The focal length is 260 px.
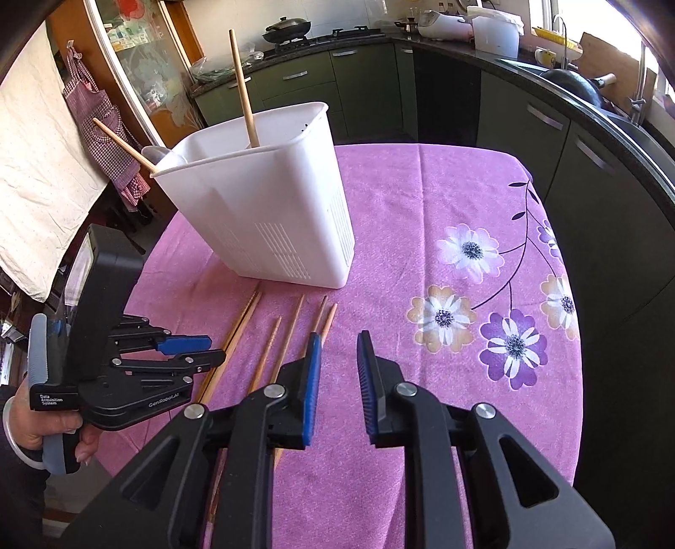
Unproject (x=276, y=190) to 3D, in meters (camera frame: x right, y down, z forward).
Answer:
(-0.035, -0.053, 0.148)

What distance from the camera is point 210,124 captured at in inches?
52.83

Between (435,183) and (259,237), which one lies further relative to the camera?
(435,183)

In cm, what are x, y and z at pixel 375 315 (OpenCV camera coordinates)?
(3.6, 3.2, 23.0)

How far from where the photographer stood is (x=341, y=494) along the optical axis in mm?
151

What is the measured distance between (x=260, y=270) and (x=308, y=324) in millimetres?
73

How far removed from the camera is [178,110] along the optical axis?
1039 mm

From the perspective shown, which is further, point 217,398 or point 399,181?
point 399,181

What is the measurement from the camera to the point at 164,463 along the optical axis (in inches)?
1.86

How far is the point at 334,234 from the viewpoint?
19.2 cm

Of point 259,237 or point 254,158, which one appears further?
point 259,237

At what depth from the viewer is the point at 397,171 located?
335 mm

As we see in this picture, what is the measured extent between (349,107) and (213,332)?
1680 mm

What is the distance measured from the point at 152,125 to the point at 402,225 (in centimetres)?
123.0

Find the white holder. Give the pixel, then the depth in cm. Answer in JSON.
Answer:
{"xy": [270, 211], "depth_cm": 16.8}

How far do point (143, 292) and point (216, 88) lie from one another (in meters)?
1.506

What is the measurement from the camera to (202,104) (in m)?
1.206

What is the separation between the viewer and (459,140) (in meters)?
0.933
